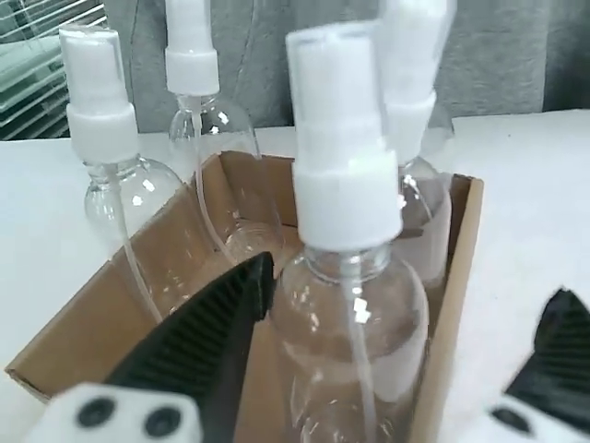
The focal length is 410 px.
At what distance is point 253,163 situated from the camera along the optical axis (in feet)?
0.765

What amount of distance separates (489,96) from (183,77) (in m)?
0.277

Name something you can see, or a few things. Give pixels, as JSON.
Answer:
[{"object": "capped bottle", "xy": [349, 322]}]

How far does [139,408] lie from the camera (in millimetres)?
73

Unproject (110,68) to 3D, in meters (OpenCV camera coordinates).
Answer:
(-0.068, -0.054, 0.147)

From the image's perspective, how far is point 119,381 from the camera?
8.1 centimetres

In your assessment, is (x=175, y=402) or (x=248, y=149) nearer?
(x=175, y=402)

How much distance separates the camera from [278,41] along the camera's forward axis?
0.372 meters

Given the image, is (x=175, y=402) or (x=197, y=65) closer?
(x=175, y=402)

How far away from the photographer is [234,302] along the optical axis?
0.112m

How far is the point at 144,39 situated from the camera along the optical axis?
16.13 inches

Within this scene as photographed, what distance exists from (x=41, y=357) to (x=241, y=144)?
13.4cm

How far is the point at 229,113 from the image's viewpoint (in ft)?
0.697

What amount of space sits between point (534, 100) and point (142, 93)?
382 millimetres

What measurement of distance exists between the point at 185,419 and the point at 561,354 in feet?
0.248

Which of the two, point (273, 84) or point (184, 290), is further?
point (273, 84)

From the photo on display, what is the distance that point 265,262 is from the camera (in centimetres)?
13.4

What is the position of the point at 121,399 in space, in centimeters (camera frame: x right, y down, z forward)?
(-3.2, 3.2, 7.4)
